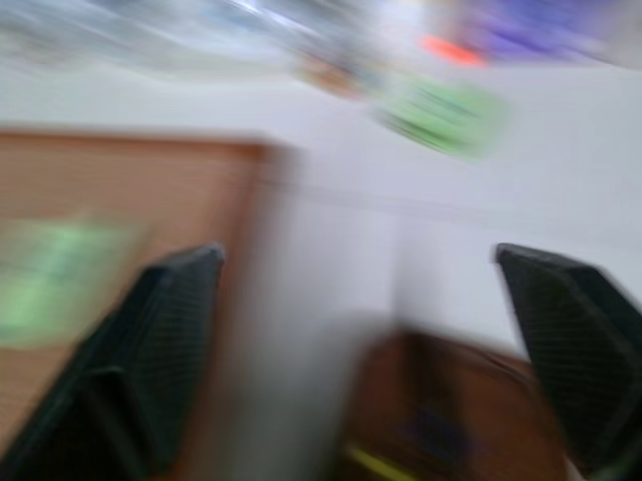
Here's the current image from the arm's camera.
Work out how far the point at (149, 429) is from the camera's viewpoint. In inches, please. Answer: 2.5 inches
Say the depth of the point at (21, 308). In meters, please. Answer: 0.171 meters
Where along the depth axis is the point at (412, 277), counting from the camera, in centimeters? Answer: 18.9 centimeters
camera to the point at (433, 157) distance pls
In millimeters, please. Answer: 269 millimeters
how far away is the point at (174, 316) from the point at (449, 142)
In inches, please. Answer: 10.1 inches
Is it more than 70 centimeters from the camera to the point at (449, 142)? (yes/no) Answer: no
